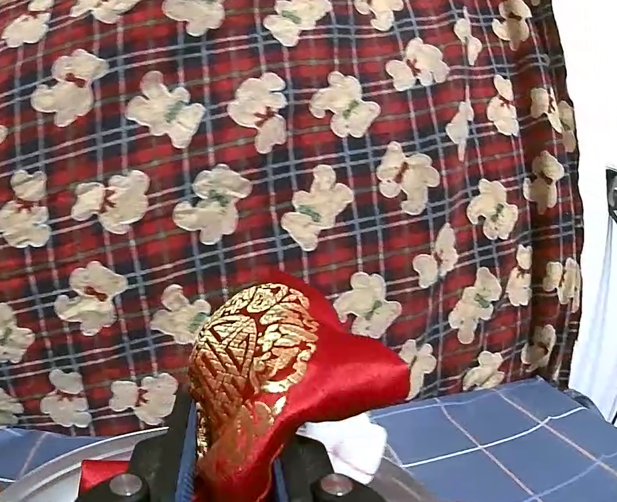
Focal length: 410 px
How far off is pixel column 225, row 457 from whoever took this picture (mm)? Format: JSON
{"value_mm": 82}
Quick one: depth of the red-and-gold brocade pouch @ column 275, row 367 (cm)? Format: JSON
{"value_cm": 9.2}
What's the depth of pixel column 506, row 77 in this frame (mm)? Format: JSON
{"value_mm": 471}
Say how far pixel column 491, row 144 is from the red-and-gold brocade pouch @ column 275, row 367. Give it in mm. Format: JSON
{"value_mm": 473}
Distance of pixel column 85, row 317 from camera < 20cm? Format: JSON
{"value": false}
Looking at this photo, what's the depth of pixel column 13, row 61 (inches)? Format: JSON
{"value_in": 11.8}
